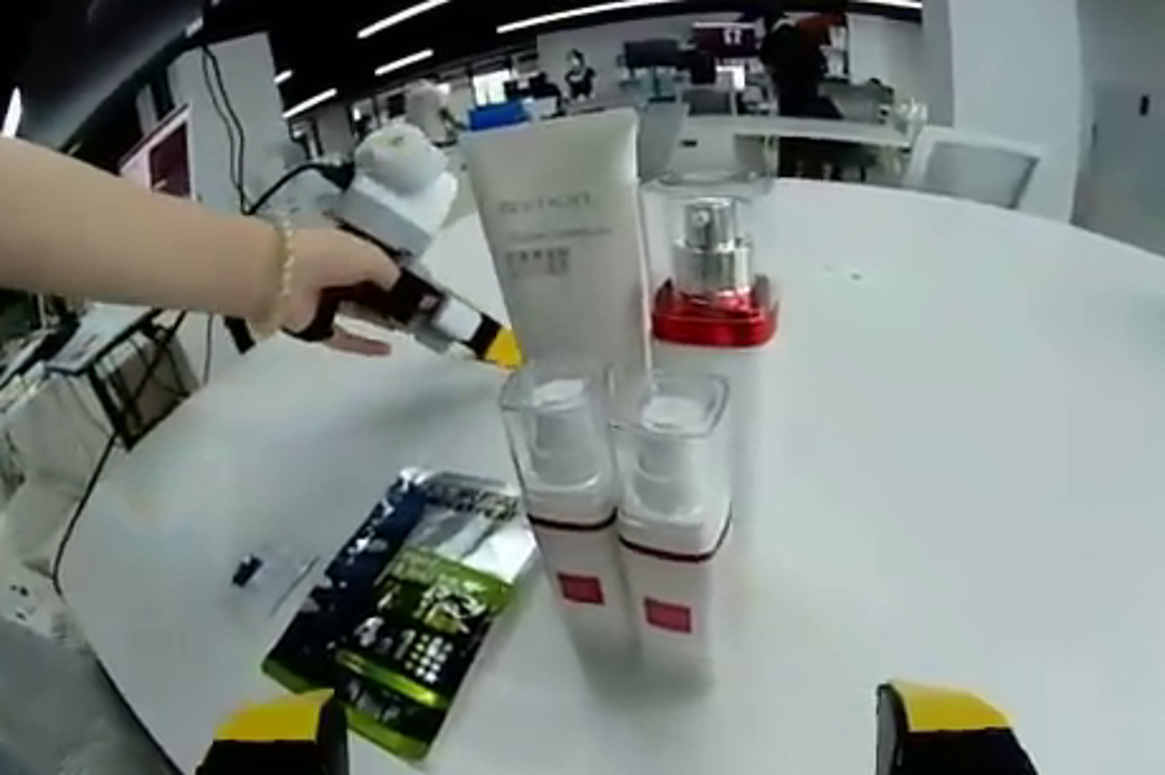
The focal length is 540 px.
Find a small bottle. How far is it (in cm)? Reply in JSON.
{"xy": [664, 411], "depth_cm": 12.9}
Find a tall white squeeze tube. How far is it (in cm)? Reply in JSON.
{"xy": [558, 188], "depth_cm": 15.2}
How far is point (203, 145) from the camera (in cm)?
261.3
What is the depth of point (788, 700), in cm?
18.2
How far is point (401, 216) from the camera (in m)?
0.29
